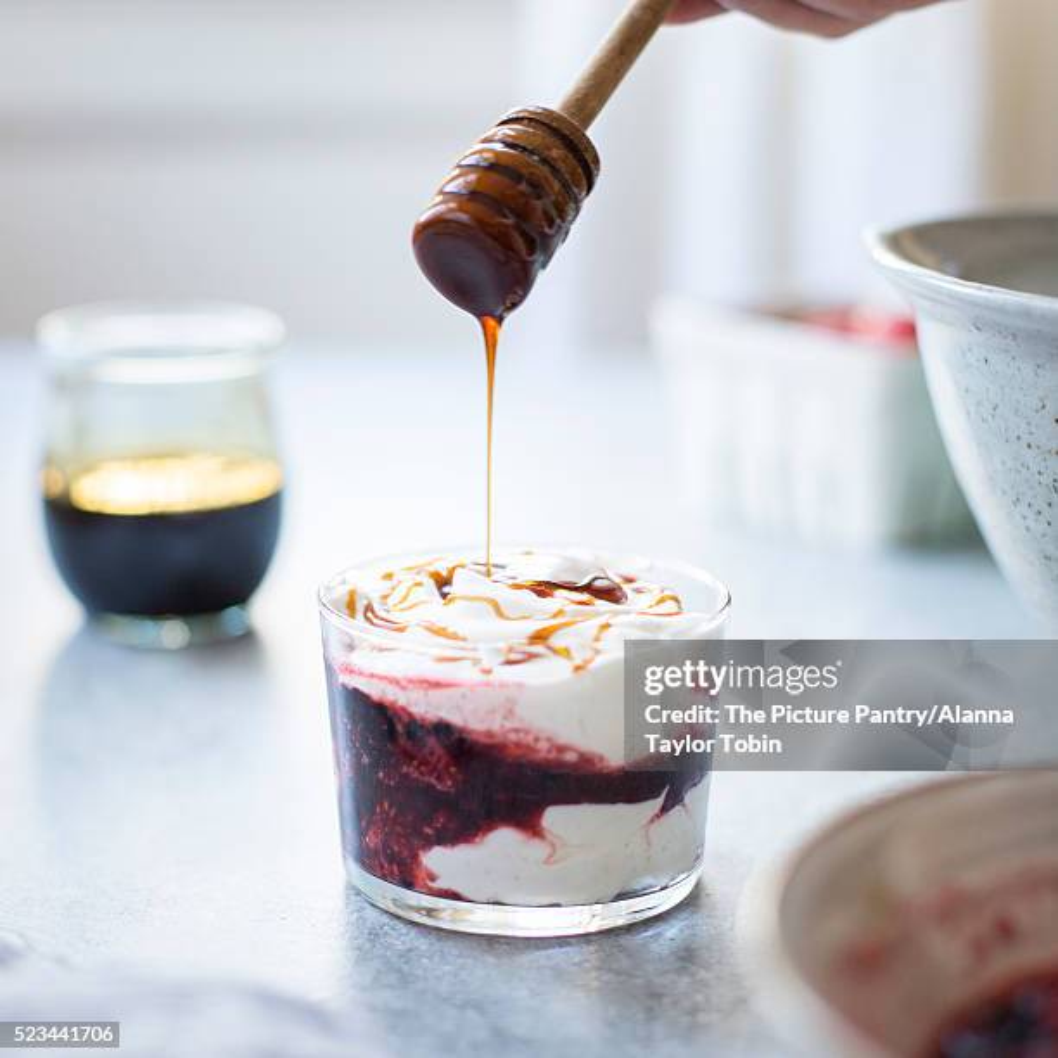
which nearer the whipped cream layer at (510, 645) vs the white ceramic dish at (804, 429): the whipped cream layer
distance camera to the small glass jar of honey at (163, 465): 0.740 m
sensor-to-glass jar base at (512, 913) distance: 0.551 m
